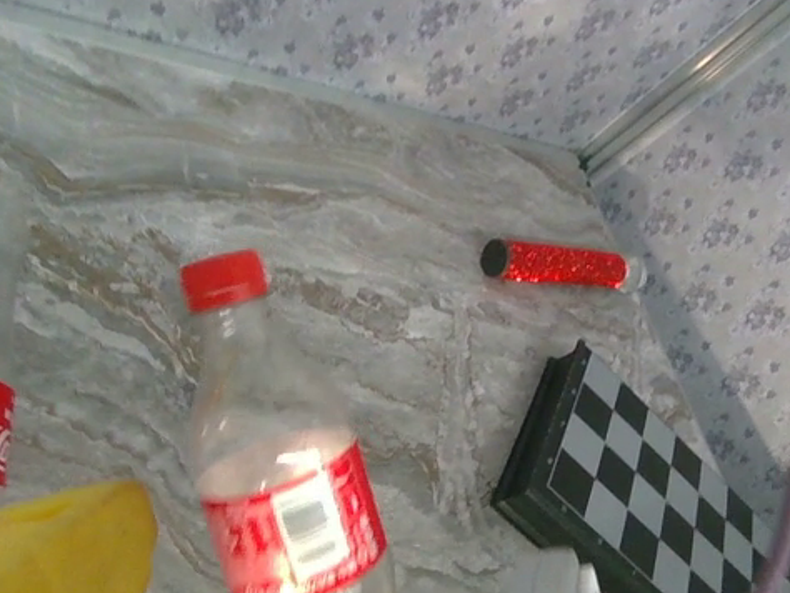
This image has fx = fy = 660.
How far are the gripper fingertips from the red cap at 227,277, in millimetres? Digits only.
171

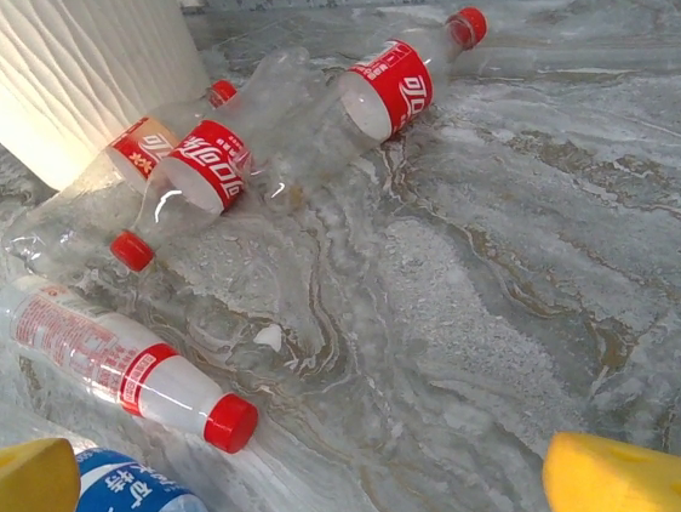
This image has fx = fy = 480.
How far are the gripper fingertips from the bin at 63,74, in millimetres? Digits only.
396

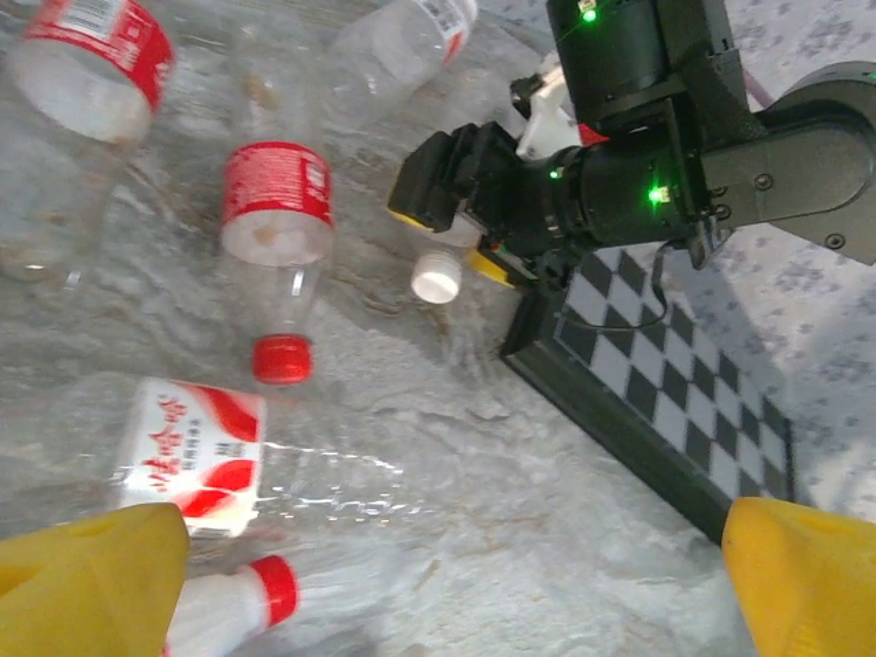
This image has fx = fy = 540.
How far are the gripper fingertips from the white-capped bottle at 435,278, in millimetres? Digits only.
265

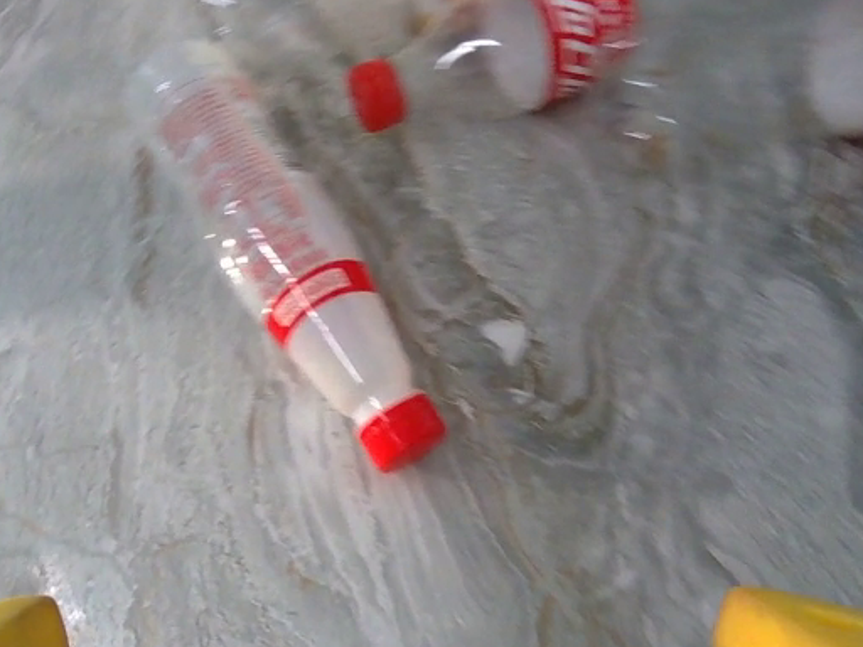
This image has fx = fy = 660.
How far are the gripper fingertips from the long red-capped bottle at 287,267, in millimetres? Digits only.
172

